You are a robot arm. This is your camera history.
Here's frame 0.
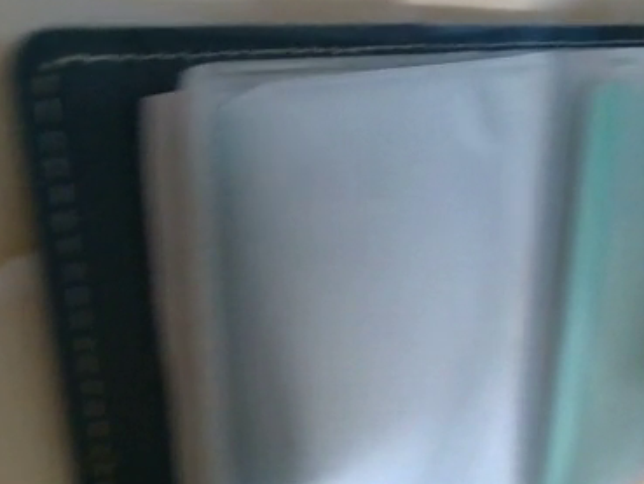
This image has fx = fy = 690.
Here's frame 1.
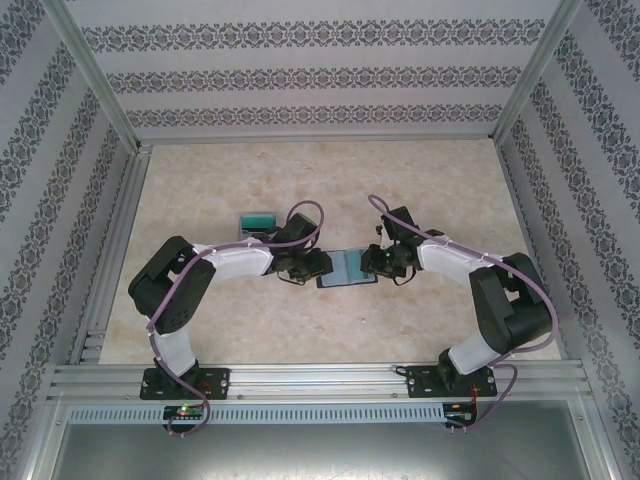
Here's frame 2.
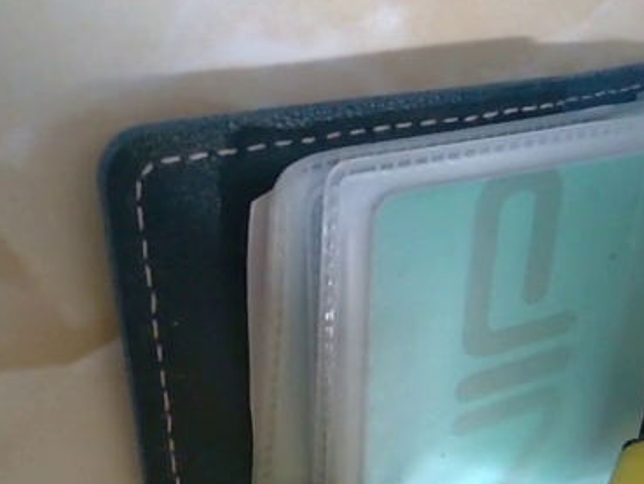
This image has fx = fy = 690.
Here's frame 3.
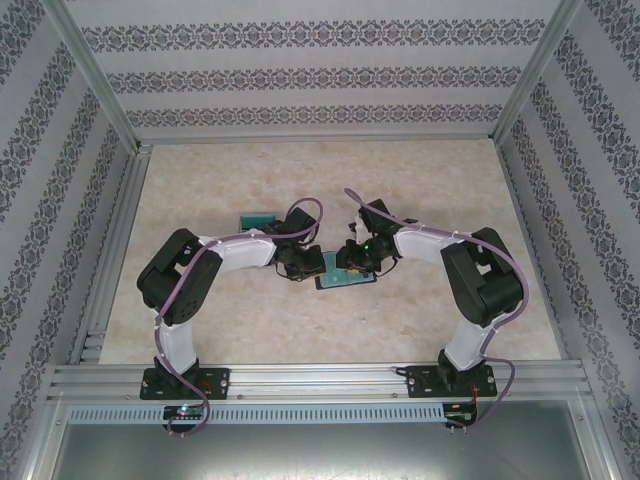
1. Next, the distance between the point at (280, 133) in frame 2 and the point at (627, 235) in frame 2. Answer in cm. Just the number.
5.5
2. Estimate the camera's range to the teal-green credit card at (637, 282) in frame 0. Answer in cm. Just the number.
13.2
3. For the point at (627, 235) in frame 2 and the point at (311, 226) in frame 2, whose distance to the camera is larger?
point at (627, 235) in frame 2
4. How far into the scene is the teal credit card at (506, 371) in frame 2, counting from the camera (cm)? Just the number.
9.5
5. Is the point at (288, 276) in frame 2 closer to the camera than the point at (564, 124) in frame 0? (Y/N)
Y.
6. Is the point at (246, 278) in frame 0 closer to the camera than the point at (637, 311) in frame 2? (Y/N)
Y.
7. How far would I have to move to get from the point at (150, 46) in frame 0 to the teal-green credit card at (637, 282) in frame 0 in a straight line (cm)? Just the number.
10.0
